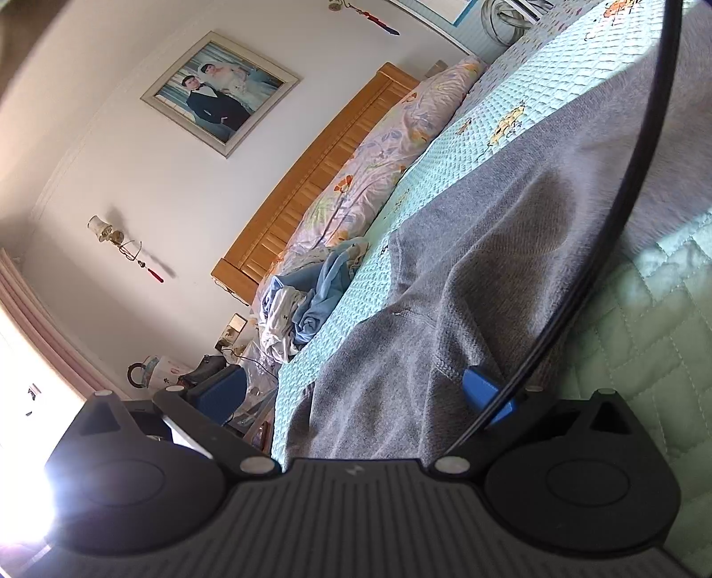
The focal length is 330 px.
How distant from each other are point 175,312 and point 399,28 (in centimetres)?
262.1

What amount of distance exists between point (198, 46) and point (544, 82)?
2.35 metres

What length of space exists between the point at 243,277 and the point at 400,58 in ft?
6.33

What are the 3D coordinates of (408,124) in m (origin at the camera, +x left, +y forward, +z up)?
(-0.217, 1.339, 0.752)

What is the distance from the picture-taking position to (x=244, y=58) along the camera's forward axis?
175.2 centimetres

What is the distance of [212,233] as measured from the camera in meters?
1.79

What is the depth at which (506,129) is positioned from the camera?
46.8 cm

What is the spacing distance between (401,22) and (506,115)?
7.769 feet

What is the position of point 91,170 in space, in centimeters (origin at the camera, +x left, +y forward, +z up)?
(176.4, 153.9, 80.0)

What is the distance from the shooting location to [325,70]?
189.3 centimetres

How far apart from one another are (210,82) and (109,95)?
0.79 m

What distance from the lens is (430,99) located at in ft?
4.45

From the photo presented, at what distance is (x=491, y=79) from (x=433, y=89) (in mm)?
443

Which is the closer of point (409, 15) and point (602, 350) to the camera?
point (602, 350)

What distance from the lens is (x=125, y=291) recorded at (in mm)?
1672

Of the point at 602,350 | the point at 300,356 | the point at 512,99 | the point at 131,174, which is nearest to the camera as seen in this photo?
the point at 602,350

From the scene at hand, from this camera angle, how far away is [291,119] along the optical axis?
6.111ft

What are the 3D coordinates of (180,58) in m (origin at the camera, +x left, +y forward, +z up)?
(1.250, 1.629, 1.631)

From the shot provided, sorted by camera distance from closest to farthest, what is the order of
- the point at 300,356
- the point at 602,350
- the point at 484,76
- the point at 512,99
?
the point at 602,350
the point at 512,99
the point at 300,356
the point at 484,76

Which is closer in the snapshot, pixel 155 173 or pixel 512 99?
pixel 512 99

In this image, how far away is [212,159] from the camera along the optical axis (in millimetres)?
1763

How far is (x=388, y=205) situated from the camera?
1210 mm

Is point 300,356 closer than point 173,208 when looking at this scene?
Yes
